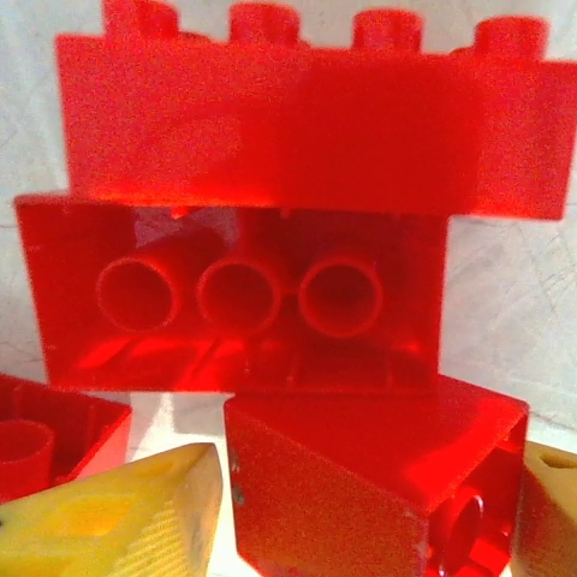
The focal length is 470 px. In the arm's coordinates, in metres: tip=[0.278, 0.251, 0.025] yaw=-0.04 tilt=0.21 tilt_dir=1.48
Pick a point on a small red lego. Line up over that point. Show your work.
Small red lego: at (367, 480)
Spot straight below the gripper: (356, 468)
Offset right in the picture ≈ 0.001 m
Offset up in the picture ≈ 0.016 m, after correcting for the viewing angle (in raw pixels, the point is below the landing spot)
Picture right, in the arm's axes = (cos(yaw), sin(yaw)) = (cos(-0.04), sin(-0.04)) = (0.999, -0.040)
Picture up, in the arm's axes = (-sin(yaw), cos(yaw)) = (0.040, 0.999)
Move = offset right × picture right + offset up × picture up = 0.001 × (0.999, -0.040) + 0.016 × (0.040, 0.999) = (0.002, 0.016) m
Goal = tip + move = (0.278, 0.251) + (0.002, 0.016) = (0.280, 0.267) m
Distance to move = √(0.002² + 0.016²) = 0.016 m
Lined up before moving (within 0.02 m)? 0.016 < 0.02, so yes
